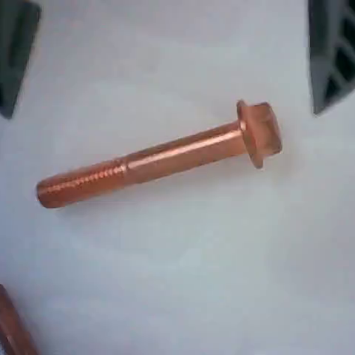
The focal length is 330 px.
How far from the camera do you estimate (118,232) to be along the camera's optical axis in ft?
0.705

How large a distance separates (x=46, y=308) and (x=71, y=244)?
0.043 m

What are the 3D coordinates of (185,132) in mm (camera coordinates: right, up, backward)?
(5, 29, -216)

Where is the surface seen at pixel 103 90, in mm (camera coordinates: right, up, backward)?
(-48, 56, -218)

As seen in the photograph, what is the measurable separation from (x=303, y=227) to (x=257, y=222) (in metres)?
0.031

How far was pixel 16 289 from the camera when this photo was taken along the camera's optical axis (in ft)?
0.709

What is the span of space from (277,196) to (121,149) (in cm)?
10.7

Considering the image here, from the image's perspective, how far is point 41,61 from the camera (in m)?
0.219

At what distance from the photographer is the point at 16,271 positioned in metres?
0.216

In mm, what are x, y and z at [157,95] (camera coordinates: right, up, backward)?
(-13, 53, -218)

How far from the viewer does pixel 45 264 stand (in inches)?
8.49

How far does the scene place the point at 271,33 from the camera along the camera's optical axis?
0.215m

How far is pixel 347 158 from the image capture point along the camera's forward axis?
21.6 centimetres

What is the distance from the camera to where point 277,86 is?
21.5cm

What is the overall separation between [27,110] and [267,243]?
0.578 feet

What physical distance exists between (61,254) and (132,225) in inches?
1.88

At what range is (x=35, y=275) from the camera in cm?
21.6

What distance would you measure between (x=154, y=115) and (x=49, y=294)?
0.131 metres
